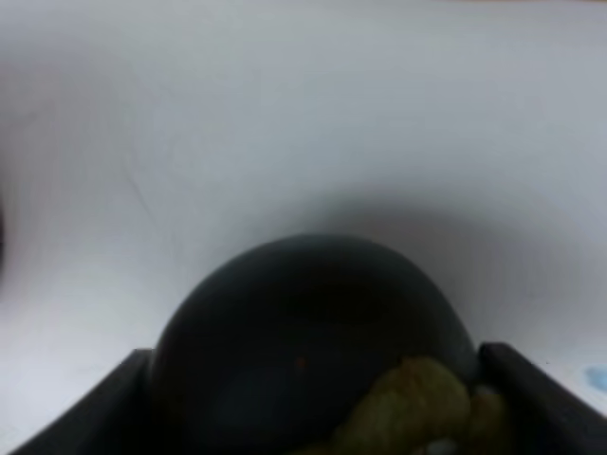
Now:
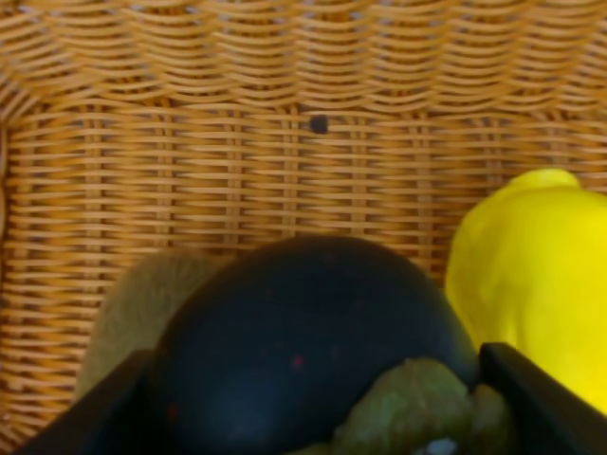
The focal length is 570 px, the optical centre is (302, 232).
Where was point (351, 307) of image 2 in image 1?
moved
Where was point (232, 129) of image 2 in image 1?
out of view
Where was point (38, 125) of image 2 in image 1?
out of view
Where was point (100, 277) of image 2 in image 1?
out of view
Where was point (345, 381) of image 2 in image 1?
moved
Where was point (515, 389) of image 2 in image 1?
on the gripper
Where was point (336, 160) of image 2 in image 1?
out of view
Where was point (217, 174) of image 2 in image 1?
out of view
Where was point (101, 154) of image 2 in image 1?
out of view
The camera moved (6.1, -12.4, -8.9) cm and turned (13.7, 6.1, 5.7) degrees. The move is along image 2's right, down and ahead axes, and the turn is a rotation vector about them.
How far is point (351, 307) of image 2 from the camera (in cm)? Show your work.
Same point in image 1: it moved, so can't triangulate
Depth by eye: about 9.1 cm
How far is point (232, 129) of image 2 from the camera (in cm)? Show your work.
Same point in image 1: out of view, so can't triangulate
Depth by eye: about 21.5 cm
